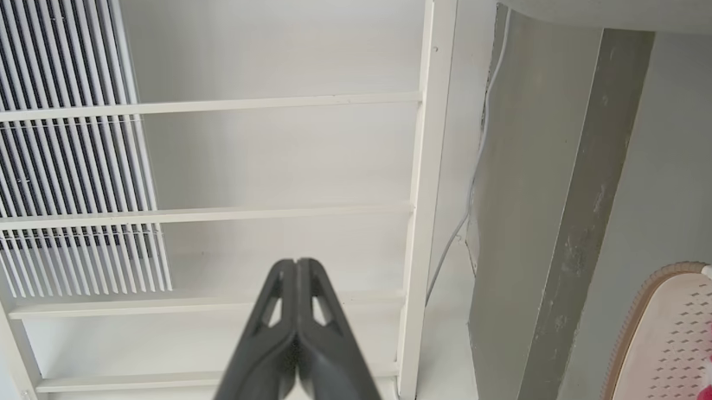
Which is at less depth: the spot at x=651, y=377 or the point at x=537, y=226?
The spot at x=651, y=377.
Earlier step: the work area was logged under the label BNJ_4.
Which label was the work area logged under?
BNJ_4
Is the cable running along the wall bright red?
No, it's whitish grey.
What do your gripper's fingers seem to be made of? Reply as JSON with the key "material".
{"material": "plastic"}
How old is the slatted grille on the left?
Can't tell from the photo.
